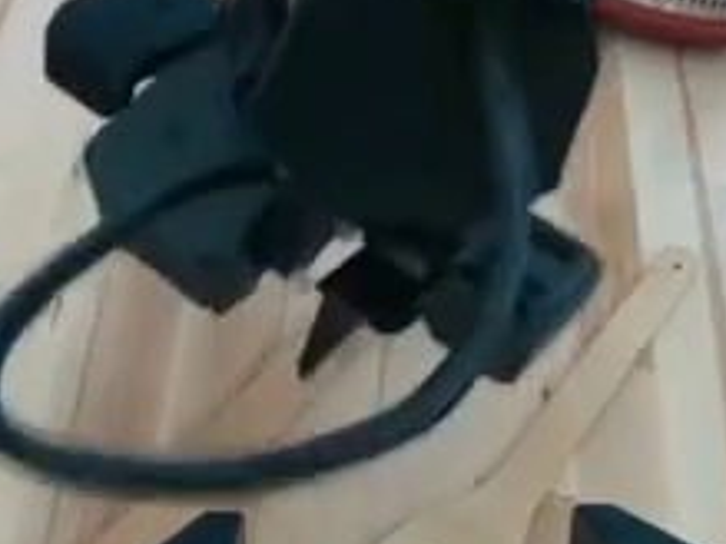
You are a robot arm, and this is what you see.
Input: Checking: how far is the point at (x=14, y=257) from my camera right now?
Output: 0.45 metres
Input: The point at (x=154, y=406) vs the point at (x=711, y=349): is the first one farther from the camera?
Output: Nope
Input: Less than 0.3 metres from the camera: is that where the point at (x=638, y=306) is?
Output: Nope
Input: Report the point-to-point distance between the point at (x=568, y=359) and the point at (x=130, y=456).
Output: 0.21 metres
Input: Which is nearest the camera out of the point at (x=130, y=456) and the point at (x=568, y=359)?
Output: The point at (x=130, y=456)
Input: Along the viewing direction, how far away is the point at (x=701, y=419)?
Output: 0.50 metres
Input: Checking: how far is the point at (x=711, y=349) from the point at (x=154, y=406)?
Output: 0.27 metres
